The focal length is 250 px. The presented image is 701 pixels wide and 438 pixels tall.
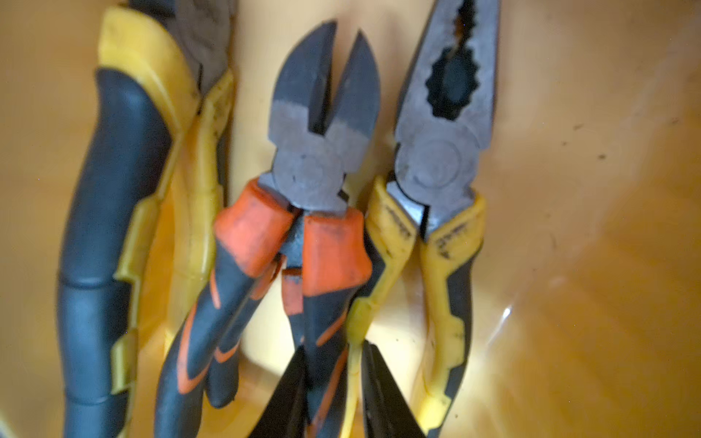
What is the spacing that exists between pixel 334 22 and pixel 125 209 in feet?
0.227

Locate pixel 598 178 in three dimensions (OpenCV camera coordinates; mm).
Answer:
(76, -11, 72)

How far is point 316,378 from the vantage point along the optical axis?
78 millimetres

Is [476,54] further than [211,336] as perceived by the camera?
No

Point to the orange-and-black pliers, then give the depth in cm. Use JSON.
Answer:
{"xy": [325, 250], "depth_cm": 6.8}

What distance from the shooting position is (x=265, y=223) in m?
0.066

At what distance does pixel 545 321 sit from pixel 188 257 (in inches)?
5.08

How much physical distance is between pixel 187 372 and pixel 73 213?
0.183 feet

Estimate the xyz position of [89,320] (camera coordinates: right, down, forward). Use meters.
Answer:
(-0.067, 0.025, 0.065)

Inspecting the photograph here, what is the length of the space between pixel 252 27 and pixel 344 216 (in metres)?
0.063

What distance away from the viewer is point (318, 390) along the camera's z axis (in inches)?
3.12

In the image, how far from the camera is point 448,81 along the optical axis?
0.060m

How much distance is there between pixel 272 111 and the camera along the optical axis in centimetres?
6.3

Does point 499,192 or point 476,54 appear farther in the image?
point 499,192

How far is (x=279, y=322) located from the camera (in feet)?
0.400

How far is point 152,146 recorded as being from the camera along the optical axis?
0.063m

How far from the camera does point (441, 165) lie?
0.064 meters
